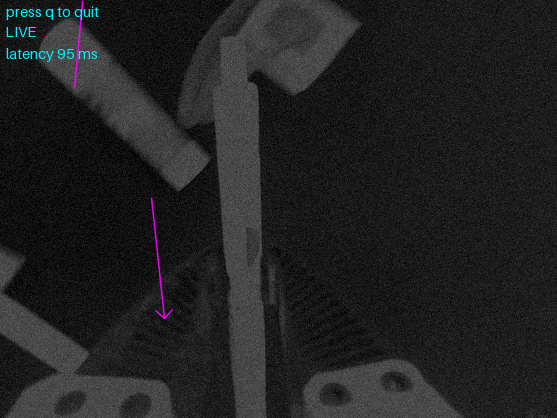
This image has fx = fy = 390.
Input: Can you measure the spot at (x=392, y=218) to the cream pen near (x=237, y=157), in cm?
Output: It's about 16.1 cm.
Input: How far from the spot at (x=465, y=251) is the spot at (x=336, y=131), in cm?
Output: Approximately 12.2 cm.
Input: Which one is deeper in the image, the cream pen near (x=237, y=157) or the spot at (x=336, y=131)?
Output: the spot at (x=336, y=131)
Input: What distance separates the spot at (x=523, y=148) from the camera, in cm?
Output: The spot at (x=523, y=148) sits about 27.9 cm away.
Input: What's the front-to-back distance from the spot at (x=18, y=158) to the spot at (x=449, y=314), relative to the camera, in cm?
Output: 8.3 cm more distance.
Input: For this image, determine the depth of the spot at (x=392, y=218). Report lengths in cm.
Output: Close to 24.5 cm.
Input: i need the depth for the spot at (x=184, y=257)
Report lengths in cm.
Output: Maybe 20.3 cm.
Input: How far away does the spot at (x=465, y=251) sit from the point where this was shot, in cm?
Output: That's 26.4 cm.
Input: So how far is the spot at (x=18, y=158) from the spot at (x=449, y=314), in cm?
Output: Looks like 26.2 cm.
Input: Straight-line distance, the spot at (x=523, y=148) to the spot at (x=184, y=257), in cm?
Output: Close to 24.4 cm.
